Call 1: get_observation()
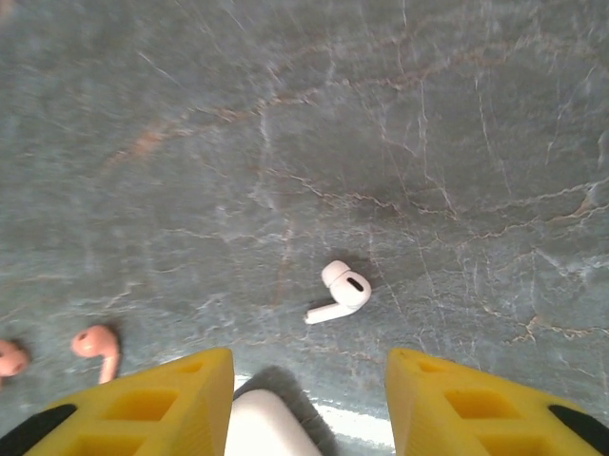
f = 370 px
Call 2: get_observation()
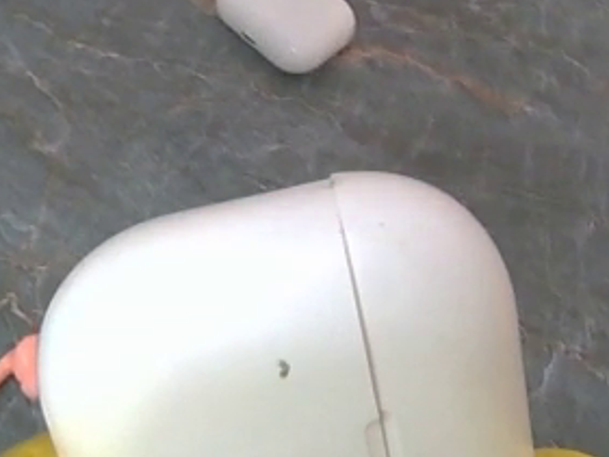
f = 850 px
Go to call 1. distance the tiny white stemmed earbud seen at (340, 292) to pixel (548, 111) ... 11.0 centimeters
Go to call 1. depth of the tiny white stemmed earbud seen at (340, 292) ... 15.3 centimeters
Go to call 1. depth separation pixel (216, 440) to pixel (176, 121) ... 10.2 centimeters
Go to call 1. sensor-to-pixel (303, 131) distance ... 16.7 centimeters
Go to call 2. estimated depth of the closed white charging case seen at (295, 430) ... 7.0 centimeters
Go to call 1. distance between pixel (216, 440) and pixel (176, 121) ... 14.6 centimeters
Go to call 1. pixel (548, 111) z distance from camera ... 14.6 centimeters
